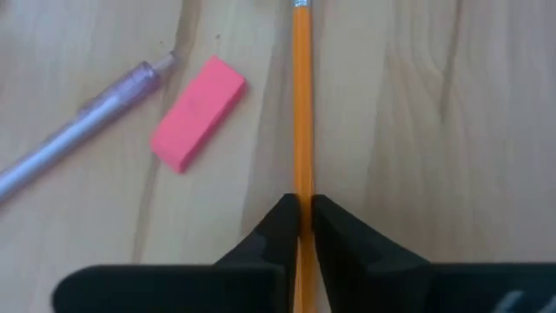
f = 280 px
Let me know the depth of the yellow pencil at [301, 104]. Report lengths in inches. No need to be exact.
Estimated at 4 in.
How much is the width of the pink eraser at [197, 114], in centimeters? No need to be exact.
2 cm
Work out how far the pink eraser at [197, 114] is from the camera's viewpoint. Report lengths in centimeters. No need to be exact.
The depth is 12 cm.
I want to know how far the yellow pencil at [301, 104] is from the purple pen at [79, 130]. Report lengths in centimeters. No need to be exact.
Estimated: 10 cm.
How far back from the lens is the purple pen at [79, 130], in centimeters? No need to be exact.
It's 13 cm away.
